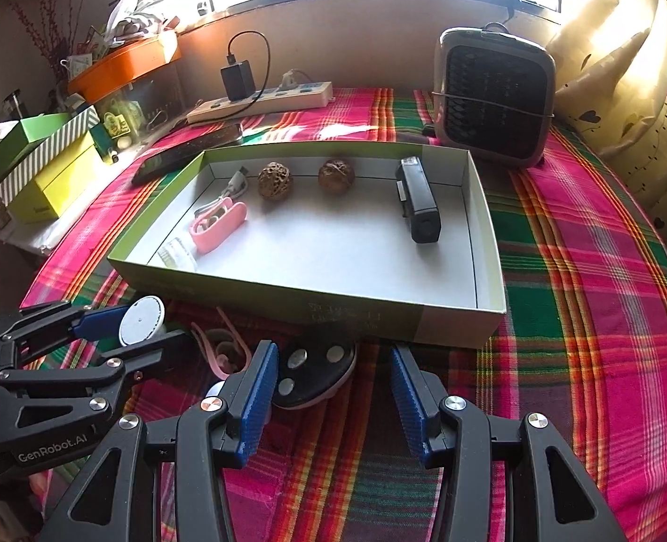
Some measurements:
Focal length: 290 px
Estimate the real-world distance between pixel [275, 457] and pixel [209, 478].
~7.3 centimeters
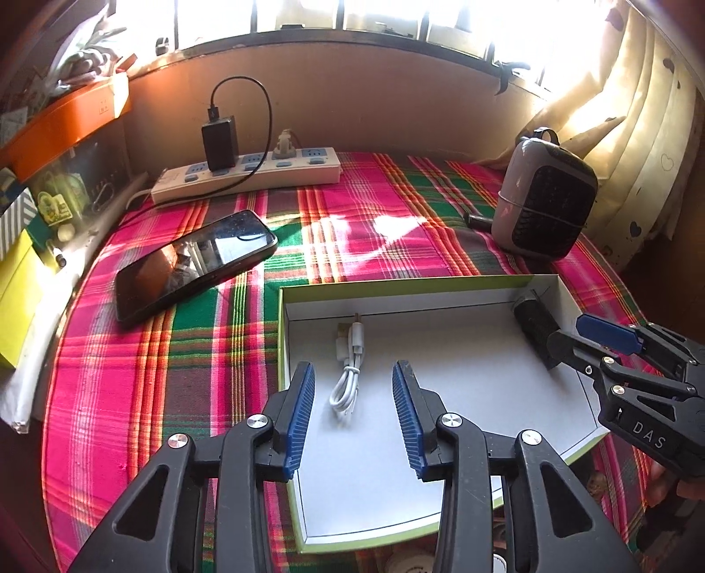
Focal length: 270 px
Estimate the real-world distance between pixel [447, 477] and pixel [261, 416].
~6.1 centimeters
